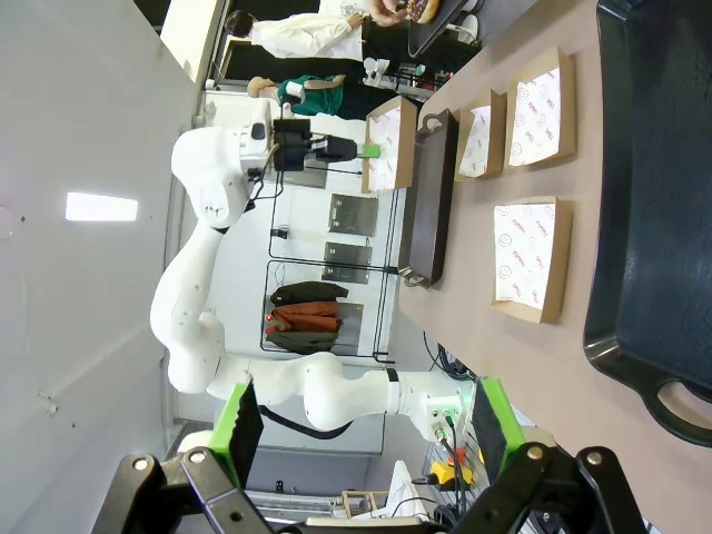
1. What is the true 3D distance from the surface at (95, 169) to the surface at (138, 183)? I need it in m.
0.71
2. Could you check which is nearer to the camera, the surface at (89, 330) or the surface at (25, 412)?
surface at (25, 412)
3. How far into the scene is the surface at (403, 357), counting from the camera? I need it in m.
3.82
